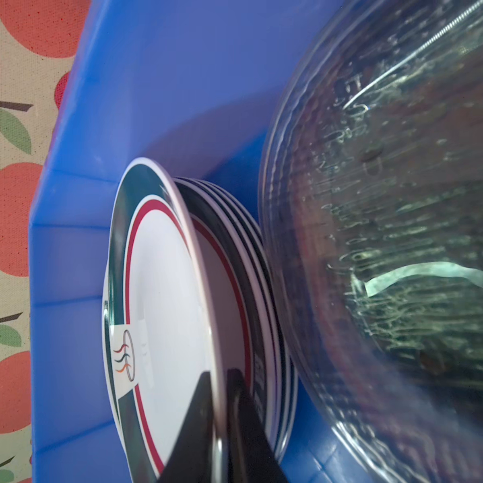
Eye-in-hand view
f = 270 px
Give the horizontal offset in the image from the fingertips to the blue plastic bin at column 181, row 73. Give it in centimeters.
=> left: 1.3 cm
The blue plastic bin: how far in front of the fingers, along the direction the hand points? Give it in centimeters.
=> approximately 6.0 cm
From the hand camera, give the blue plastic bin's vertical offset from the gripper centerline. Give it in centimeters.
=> up: 9.2 cm
